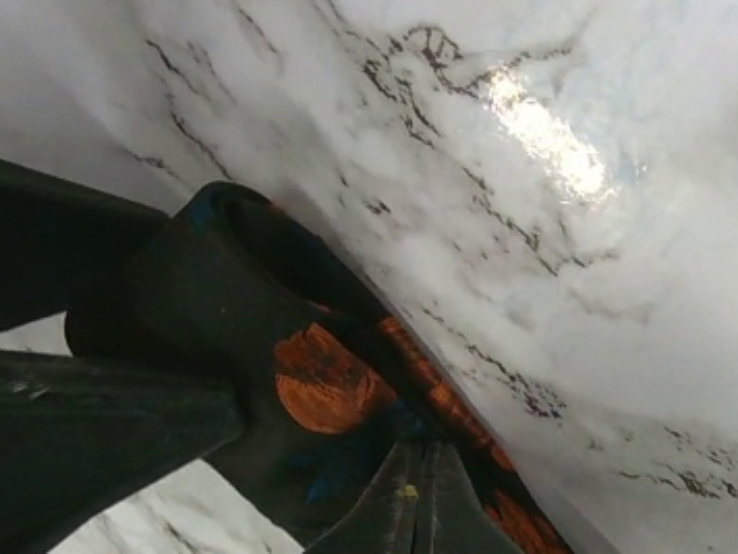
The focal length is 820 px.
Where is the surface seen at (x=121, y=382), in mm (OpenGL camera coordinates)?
(-37, -16, -125)

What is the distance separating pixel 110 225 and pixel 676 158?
0.10 meters

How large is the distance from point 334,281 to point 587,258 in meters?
0.05

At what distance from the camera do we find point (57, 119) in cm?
17.9

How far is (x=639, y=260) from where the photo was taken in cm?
12.6

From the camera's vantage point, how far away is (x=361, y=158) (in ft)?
0.48

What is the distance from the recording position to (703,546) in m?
0.14

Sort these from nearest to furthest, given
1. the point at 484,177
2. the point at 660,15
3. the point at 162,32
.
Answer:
the point at 660,15, the point at 484,177, the point at 162,32

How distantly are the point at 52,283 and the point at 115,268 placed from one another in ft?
0.04

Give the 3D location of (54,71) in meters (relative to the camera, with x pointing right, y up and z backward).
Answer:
(-0.062, 0.041, -0.175)

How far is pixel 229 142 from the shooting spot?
15.9cm

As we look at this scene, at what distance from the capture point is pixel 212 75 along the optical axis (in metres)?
0.16

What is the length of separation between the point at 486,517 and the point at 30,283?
9.8 centimetres

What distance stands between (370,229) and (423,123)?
2.2cm

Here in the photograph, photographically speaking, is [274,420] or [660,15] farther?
[274,420]

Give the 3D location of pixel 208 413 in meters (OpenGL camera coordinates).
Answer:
(-0.026, -0.023, -0.136)

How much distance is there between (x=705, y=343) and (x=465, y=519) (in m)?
0.05

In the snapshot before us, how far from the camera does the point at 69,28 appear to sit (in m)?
0.17

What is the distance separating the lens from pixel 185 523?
202 millimetres

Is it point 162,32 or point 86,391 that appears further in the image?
point 162,32

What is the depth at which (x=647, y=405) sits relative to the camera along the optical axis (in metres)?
0.13

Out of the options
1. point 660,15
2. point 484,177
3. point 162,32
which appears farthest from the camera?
point 162,32
